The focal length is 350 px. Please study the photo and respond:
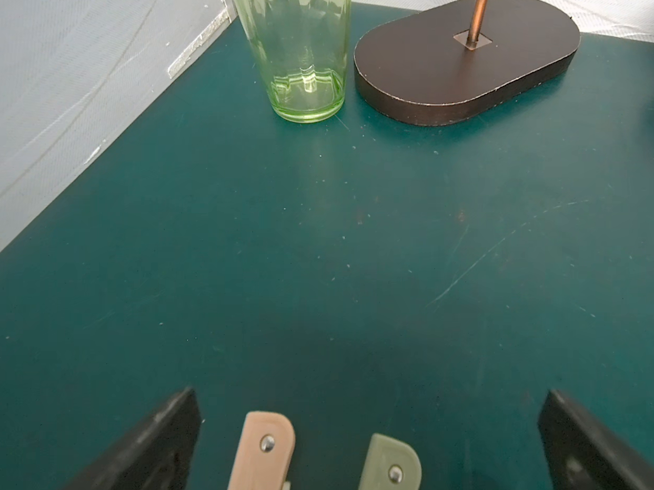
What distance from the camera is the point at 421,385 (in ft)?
0.518

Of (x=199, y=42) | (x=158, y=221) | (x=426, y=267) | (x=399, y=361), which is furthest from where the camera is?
(x=199, y=42)

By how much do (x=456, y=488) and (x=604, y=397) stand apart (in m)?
0.075

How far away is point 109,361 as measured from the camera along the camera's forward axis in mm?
183

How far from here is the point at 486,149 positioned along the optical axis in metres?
0.233

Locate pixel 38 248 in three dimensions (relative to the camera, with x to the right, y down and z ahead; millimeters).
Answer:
(-162, 0, 226)

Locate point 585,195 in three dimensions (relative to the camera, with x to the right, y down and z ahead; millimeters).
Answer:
(164, -29, 203)

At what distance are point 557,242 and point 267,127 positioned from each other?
0.210 meters

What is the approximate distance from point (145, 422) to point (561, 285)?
7.30 inches

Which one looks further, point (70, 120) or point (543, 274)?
point (70, 120)

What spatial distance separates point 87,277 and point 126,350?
0.171 ft

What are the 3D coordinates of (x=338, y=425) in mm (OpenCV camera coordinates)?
(6, 70, 155)

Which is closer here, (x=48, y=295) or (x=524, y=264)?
(x=524, y=264)

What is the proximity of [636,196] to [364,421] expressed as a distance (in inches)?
8.21

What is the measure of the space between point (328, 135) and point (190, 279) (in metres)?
0.129

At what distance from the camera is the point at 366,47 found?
0.942ft

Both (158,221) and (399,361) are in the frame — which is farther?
(158,221)

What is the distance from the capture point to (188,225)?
22.3 cm

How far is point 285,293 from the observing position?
0.627 ft

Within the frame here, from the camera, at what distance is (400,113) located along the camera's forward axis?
0.252 metres

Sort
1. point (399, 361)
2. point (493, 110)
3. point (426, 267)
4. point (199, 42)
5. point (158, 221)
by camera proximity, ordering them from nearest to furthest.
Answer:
point (399, 361), point (426, 267), point (158, 221), point (493, 110), point (199, 42)

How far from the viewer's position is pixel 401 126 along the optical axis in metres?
0.254

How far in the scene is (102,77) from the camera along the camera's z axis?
0.321m
